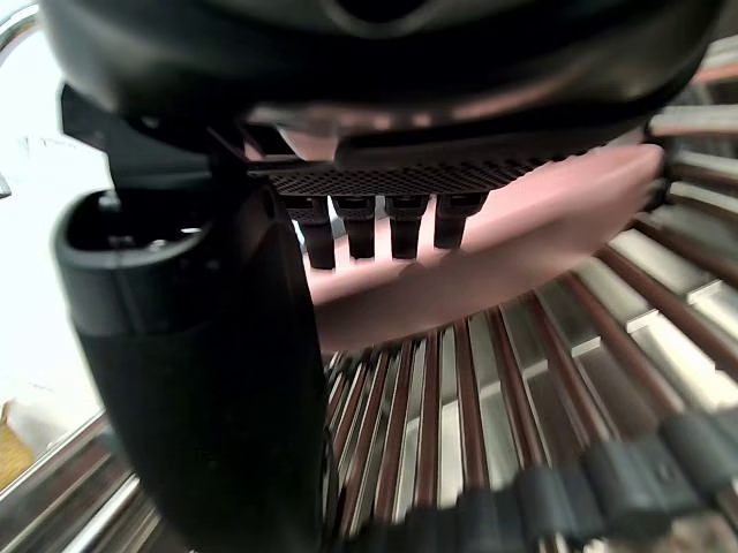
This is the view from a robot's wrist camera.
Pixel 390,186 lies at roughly 8 centimetres from the camera.
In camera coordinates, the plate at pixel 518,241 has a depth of 14 centimetres.
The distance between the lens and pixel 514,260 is 14 centimetres.
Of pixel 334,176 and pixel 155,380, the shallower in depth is pixel 155,380.
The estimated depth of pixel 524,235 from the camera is 14 centimetres.
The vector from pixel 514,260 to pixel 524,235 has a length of 1 centimetre.
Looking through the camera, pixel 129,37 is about 4 centimetres away.
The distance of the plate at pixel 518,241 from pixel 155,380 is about 13 centimetres.
